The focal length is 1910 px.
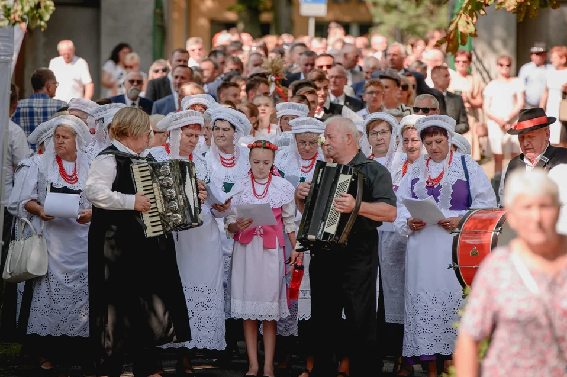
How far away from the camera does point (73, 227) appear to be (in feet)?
53.3

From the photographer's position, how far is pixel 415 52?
124 feet

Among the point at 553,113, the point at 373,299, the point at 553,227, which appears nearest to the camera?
the point at 553,227

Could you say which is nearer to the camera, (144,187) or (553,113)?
(144,187)

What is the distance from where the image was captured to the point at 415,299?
49.9ft

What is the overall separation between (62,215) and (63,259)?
69 centimetres

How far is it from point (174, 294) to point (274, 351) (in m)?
2.21

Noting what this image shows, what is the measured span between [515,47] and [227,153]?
81.3 feet

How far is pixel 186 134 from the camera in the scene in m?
16.5

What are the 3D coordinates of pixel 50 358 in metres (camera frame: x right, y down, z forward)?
(-1.98, 1.44, 16.18)

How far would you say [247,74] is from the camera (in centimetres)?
2943

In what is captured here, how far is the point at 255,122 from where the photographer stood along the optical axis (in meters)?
20.5

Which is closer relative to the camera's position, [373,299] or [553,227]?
[553,227]

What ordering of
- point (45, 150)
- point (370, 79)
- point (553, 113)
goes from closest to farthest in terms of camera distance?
point (45, 150)
point (370, 79)
point (553, 113)

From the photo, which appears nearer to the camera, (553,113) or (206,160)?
(206,160)

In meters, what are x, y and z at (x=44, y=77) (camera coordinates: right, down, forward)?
(-2.82, -1.31, 22.45)

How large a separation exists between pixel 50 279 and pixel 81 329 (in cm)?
51

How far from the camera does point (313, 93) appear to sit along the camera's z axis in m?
20.9

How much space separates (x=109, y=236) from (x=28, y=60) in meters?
29.6

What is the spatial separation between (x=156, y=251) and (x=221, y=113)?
7.94 feet

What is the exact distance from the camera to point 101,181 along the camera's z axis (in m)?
14.2

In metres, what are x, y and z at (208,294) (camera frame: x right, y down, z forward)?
(-0.64, 0.89, 16.06)

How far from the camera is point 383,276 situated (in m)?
16.3
